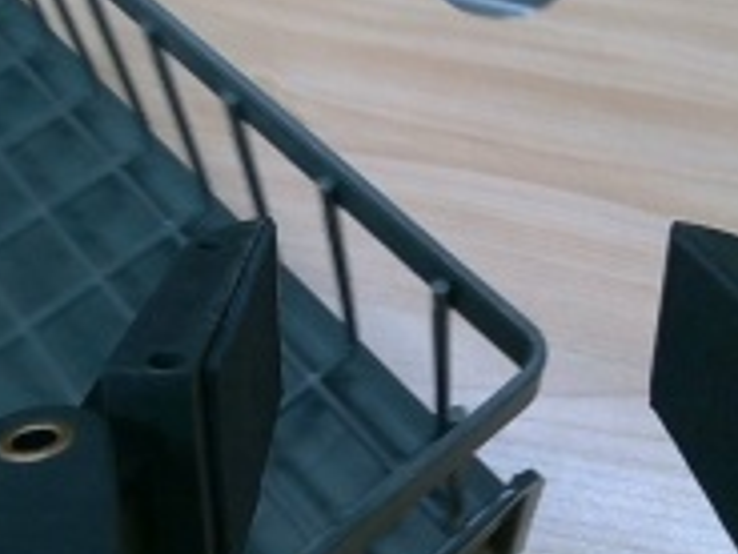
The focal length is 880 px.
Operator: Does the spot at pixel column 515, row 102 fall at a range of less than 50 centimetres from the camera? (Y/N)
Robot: Y
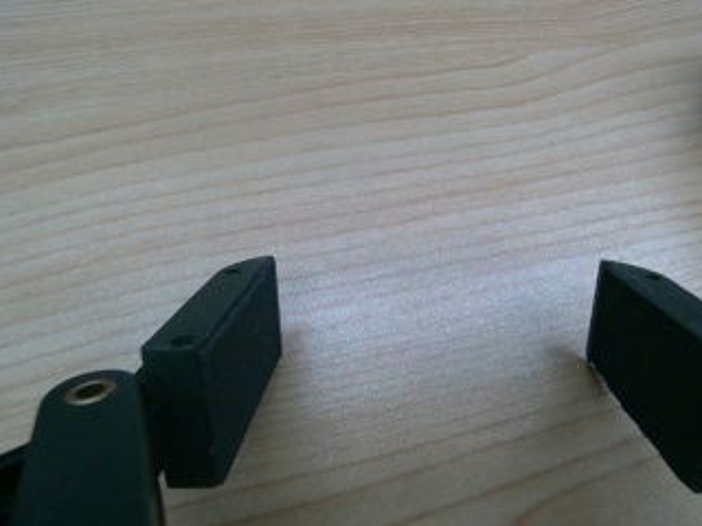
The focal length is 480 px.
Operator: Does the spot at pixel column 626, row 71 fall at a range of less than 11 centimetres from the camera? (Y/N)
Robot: N
